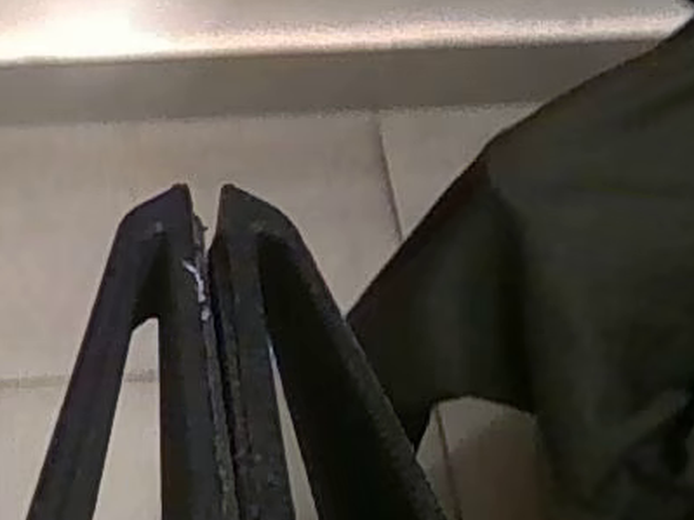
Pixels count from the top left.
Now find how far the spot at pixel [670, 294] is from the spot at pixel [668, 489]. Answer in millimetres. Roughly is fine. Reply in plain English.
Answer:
Straight-line distance, the spot at pixel [668, 489] to the spot at pixel [670, 294]: 74 millimeters.
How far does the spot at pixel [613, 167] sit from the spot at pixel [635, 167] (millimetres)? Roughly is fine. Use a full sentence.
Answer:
The distance from the spot at pixel [635, 167] to the spot at pixel [613, 167] is 9 millimeters.
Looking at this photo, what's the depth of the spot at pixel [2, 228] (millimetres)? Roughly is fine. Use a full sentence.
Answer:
From the lens, the spot at pixel [2, 228] is about 855 millimeters away.
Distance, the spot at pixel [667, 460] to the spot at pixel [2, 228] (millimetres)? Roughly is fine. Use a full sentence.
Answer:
A string stretched from the spot at pixel [667, 460] to the spot at pixel [2, 228] would measure 554 millimeters.
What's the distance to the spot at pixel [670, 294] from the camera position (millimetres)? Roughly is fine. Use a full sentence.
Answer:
Looking through the camera, the spot at pixel [670, 294] is about 466 millimeters away.
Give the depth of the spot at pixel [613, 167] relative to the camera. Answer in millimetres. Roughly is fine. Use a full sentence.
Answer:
The estimated depth of the spot at pixel [613, 167] from the camera is 474 millimeters.
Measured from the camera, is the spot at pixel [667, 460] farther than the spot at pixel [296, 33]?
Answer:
No.
